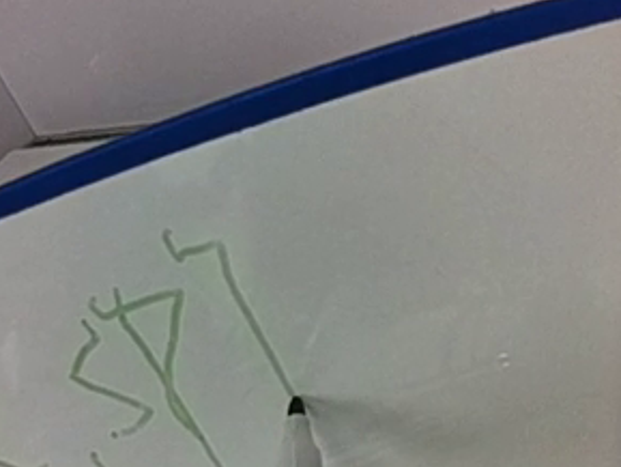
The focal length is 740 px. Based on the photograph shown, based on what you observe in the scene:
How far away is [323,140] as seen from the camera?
0.12m

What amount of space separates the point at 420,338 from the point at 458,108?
4.2cm

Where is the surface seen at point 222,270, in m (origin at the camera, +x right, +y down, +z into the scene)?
(-0.015, 0.006, 0.129)

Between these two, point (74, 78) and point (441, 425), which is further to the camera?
point (74, 78)

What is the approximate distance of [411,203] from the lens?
12.2 centimetres

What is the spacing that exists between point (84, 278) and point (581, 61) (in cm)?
9.4

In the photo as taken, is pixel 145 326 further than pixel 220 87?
No

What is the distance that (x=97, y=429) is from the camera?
0.15m

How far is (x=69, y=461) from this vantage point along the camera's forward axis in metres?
0.15

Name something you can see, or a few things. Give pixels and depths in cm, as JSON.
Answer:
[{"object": "whiteboard", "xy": [561, 313], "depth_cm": 12.7}]

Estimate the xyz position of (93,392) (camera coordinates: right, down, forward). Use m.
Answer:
(-0.044, 0.032, 0.143)

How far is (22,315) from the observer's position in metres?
0.14

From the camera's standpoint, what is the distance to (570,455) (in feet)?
0.46

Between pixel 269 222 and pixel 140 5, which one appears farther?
pixel 140 5

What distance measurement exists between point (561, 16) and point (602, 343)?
2.35 inches

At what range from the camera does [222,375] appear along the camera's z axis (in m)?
0.14

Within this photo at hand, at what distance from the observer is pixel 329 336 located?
0.13 meters

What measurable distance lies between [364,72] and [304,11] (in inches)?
19.76
